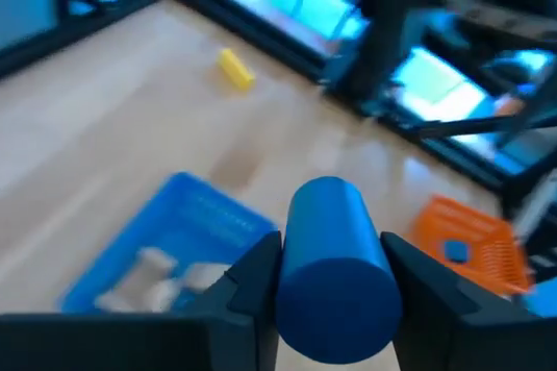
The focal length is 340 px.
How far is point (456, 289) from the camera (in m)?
0.068
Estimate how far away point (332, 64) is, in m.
0.610
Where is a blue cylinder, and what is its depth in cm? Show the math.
Pixel: (337, 295)
Endpoints: (281, 270), (390, 270)
Span in the image = 390 - 281 = 109 px
True span ≈ 2.4 cm
Distance = focal length * true span / span in the image = 340 * 2.4 / 109 = 7.5 cm
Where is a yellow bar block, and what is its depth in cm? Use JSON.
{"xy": [233, 67], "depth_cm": 53.2}
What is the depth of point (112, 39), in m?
0.475
